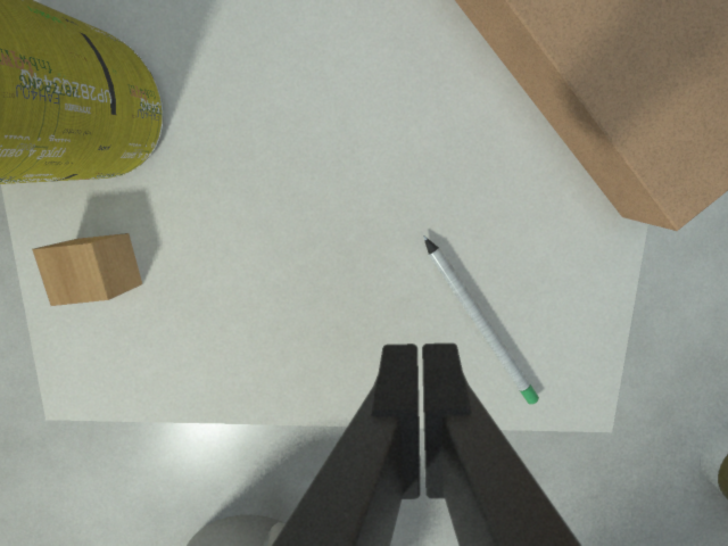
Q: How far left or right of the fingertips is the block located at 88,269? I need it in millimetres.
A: Left 149 mm.
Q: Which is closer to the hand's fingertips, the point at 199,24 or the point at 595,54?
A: The point at 595,54.
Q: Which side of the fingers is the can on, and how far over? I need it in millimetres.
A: Left 117 mm.
